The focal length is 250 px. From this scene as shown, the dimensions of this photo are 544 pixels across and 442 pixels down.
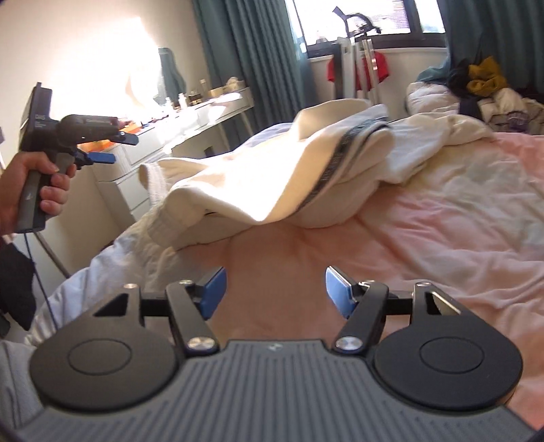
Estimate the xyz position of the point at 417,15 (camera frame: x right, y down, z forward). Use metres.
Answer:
(0.896, -1.246, 1.051)

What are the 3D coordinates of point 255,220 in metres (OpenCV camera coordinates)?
(-0.021, 0.009, 0.253)

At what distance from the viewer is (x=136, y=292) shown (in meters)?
0.075

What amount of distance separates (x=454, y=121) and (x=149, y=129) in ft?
4.187

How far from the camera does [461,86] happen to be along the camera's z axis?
2.759 feet

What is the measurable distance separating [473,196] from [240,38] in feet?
6.198

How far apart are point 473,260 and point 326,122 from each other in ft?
0.953

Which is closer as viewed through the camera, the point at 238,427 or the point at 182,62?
the point at 238,427

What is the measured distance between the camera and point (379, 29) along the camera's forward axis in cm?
88.1

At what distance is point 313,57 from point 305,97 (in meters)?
0.304

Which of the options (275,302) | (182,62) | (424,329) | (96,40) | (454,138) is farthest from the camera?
(182,62)

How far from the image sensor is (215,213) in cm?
30.4

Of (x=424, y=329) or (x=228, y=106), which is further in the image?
(x=228, y=106)

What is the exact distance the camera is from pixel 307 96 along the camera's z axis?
1.606 m

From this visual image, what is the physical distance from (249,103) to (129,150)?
3.268 feet

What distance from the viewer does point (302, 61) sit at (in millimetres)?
1490

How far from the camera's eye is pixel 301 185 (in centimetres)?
27.4

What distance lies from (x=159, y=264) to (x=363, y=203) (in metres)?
0.301

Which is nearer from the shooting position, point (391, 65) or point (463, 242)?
point (463, 242)

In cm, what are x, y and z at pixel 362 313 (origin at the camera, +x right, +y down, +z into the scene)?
(2.6, 3.1, 6.9)

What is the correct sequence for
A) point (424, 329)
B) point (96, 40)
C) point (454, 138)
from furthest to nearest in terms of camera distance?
point (96, 40)
point (454, 138)
point (424, 329)

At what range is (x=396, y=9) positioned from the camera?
111.2 centimetres

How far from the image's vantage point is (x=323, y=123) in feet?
1.239
